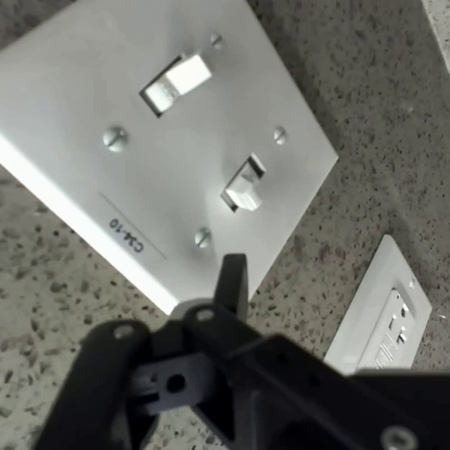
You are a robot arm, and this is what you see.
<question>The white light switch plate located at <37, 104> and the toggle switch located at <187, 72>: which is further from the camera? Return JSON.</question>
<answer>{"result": "toggle switch"}</answer>
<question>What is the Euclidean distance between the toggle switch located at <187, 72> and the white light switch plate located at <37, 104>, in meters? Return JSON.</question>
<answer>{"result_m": 0.049}</answer>
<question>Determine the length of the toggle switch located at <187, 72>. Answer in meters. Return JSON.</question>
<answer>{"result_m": 0.024}</answer>
